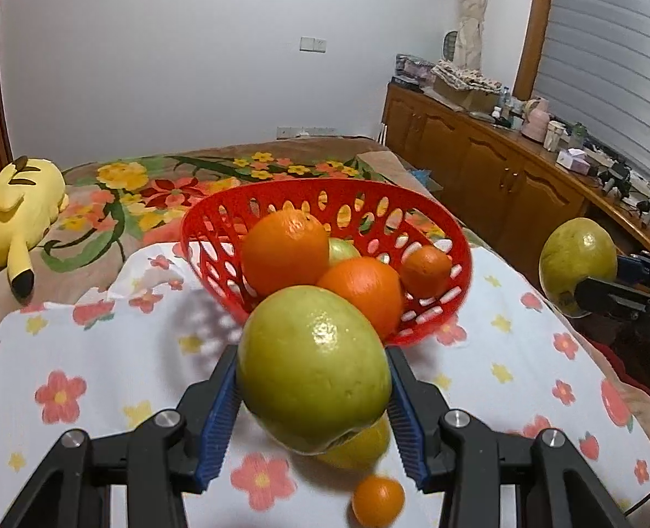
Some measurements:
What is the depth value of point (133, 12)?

Around 1177mm

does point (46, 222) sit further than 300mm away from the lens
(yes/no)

Yes

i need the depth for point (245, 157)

Around 1226mm

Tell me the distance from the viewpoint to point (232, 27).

Around 1475mm

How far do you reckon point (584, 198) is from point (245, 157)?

Around 1354mm

